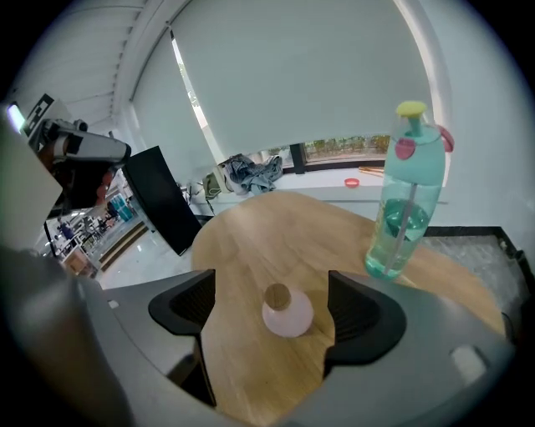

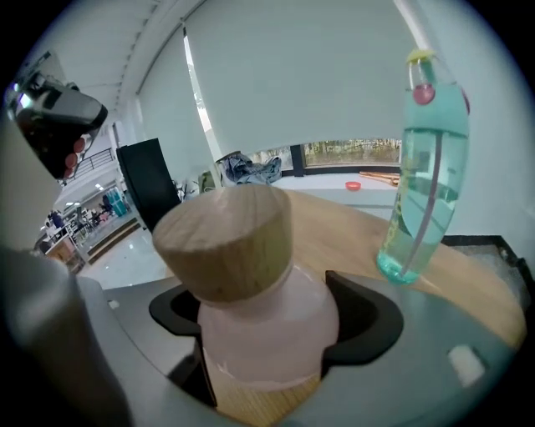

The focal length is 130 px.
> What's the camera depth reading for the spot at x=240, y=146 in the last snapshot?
~1001 millimetres.
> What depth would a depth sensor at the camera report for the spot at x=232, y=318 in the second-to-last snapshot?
~195 millimetres.
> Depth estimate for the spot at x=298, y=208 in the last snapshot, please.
~377 millimetres.
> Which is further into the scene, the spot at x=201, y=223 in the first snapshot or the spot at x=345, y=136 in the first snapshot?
The spot at x=201, y=223 in the first snapshot.
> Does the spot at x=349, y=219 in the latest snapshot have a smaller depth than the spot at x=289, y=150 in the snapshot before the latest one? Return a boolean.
True
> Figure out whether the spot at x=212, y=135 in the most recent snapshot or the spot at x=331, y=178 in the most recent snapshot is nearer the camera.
The spot at x=331, y=178 in the most recent snapshot.
